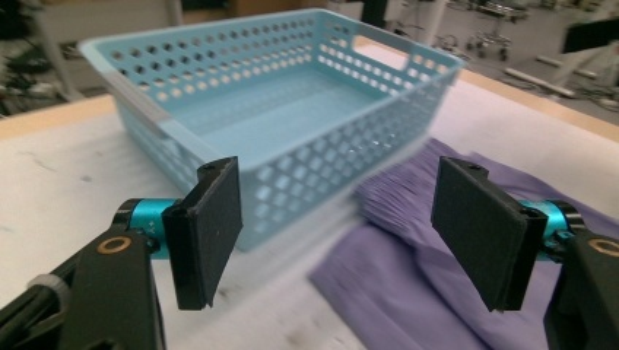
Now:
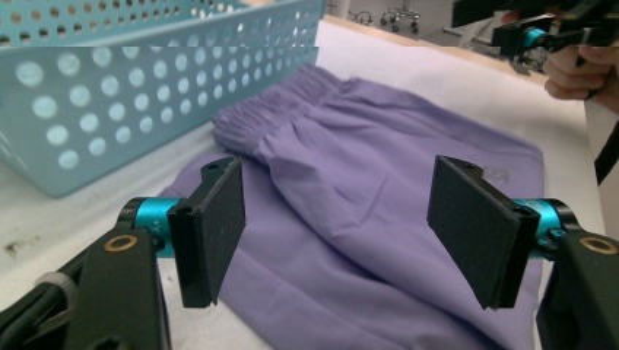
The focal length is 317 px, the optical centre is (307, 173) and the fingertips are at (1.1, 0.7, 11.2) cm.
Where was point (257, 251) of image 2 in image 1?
[410, 329]
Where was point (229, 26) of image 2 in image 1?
[380, 114]
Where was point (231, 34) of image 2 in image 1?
[379, 119]
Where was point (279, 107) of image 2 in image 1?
[416, 187]
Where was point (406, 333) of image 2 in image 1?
out of view
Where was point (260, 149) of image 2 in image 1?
[411, 234]
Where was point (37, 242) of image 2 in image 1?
[239, 291]
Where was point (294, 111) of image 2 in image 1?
[428, 192]
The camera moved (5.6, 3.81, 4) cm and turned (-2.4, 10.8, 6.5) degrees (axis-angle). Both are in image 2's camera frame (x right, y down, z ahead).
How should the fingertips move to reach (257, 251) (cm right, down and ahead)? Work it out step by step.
Same point in image 1: (410, 329)
Lens distortion: small
With the camera's turn undone = (410, 329) rotated by (2.4, -10.8, -6.5) degrees = (361, 298)
Disparity in x = 361 - 257 = 104 px
Pixels from centre = 361 - 307 = 54 px
Depth = (focal length × move right - pixels from centre × move ahead) / disparity = (317 × 5.6 - 54 × 4) / 104 = (1775.2 - 216) / 104 = 1559.2 / 104 = 15.0 cm
Right of the camera = (x - centre x) × depth / focal length = (257 - 307) × 15.0 / 317 = -2.4 cm
Down from the camera = (y - centre y) × depth / focal length = (251 - 173) × 15.0 / 317 = 3.7 cm
From the fingertips = (right, down, depth) - fingertips = (-2.4, 3.7, 15.0) - (1.1, 0.7, 11.2) = (-3.5, 3.0, 3.8) cm
Between the fingers? no
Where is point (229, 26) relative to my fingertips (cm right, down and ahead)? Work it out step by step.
Same point in image 1: (380, 114)
Lens distortion: small
With the camera's turn undone = (380, 114) rotated by (2.4, -10.8, -6.5) degrees = (312, 97)
Disparity in x = 312 - 229 = 83 px
Pixels from centre = 312 - 307 = 5 px
Depth = (focal length × move right - pixels from centre × move ahead) / disparity = (317 × 5.6 - 5 × 4) / 83 = (1775.2 - 20) / 83 = 1755.2 / 83 = 21.1 cm
Right of the camera = (x - centre x) × depth / focal length = (229 - 307) × 21.1 / 317 = -5.2 cm
Down from the camera = (y - centre y) × depth / focal length = (26 - 173) × 21.1 / 317 = -9.8 cm
From the fingertips = (right, down, depth) - fingertips = (-5.2, -9.8, 21.1) - (1.1, 0.7, 11.2) = (-6.3, -10.5, 9.9) cm
Between the fingers? no
